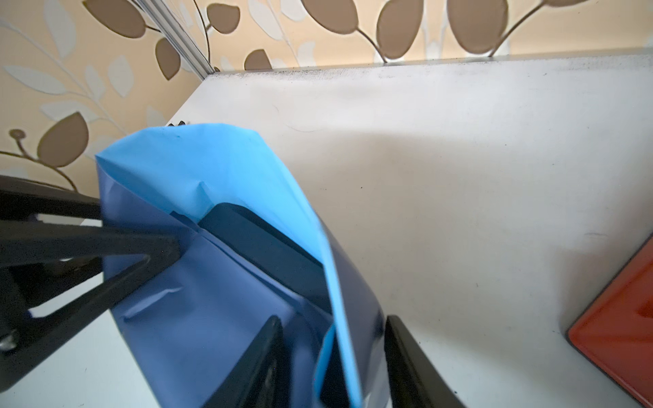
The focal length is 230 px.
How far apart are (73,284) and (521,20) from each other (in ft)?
1.655

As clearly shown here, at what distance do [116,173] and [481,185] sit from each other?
288mm

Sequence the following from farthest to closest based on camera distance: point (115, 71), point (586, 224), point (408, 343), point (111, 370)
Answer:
point (115, 71)
point (111, 370)
point (586, 224)
point (408, 343)

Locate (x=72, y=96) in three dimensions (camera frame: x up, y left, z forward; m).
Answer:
(0.193, 0.528, 0.457)

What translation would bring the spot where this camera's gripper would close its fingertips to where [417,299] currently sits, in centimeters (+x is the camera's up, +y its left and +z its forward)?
(-3.4, -7.5, 10.9)

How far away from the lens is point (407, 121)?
30.8 cm

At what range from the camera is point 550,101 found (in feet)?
0.837

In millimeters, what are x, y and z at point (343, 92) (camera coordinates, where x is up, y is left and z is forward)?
(168, -16, 384)

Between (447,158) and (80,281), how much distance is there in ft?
1.062

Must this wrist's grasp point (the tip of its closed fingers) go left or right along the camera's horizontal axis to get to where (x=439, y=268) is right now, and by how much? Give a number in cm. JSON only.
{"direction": "right", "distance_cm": 9.8}

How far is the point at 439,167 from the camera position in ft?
0.852

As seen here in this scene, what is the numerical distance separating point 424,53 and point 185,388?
463mm

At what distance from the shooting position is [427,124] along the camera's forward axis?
29.5 cm

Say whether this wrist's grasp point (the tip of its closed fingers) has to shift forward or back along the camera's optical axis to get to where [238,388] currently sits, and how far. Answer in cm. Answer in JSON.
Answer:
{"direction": "back", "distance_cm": 3.9}

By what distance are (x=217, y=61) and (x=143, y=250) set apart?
64.6 cm

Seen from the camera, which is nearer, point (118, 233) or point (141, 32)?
point (118, 233)

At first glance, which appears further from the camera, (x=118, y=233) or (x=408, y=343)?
(x=118, y=233)

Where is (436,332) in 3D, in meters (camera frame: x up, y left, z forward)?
(-0.103, -0.084, 0.188)

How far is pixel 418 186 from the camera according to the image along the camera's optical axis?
0.256 m

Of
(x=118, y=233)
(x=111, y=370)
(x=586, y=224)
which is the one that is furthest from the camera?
(x=111, y=370)

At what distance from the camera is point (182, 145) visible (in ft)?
0.374

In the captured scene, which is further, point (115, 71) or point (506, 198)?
point (115, 71)

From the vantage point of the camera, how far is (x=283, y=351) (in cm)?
8.7

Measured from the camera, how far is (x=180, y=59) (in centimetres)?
60.7

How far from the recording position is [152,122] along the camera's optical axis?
0.580m

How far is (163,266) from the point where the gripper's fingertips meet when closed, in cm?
10.8

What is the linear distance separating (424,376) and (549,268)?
18.8 cm
